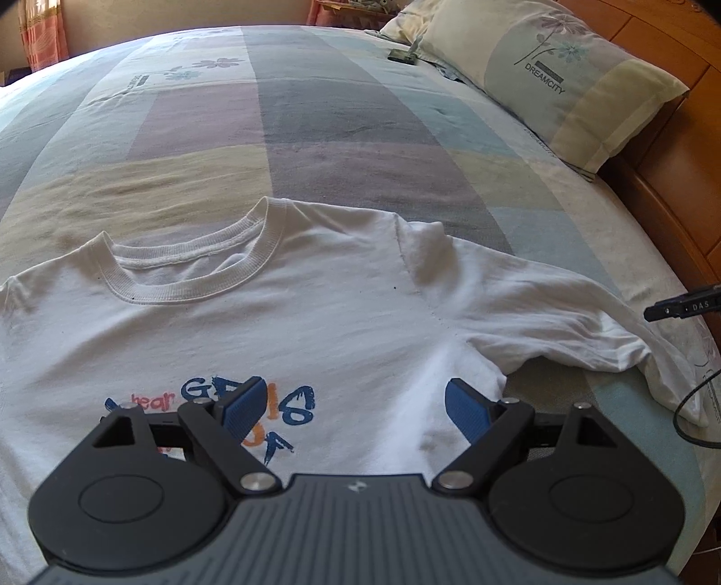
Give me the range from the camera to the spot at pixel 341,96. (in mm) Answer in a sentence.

The range from the camera to the spot at pixel 341,96 is 470 mm.

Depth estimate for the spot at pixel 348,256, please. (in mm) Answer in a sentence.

The picture puts the spot at pixel 348,256 at a depth of 270 mm.

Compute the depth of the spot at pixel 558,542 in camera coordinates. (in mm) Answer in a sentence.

The scene depth at the spot at pixel 558,542 is 37 mm.

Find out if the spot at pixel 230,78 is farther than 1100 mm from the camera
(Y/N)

N.

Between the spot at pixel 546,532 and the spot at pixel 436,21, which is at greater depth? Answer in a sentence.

Of the spot at pixel 546,532 and the spot at pixel 436,21, the one sitting further away is the spot at pixel 436,21.

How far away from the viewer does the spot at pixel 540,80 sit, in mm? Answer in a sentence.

Looking through the camera, the spot at pixel 540,80 is about 499 mm away.

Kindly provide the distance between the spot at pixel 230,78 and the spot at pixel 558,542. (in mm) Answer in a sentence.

Measured point to point, the spot at pixel 230,78 and the spot at pixel 558,542 are 665 mm apart.

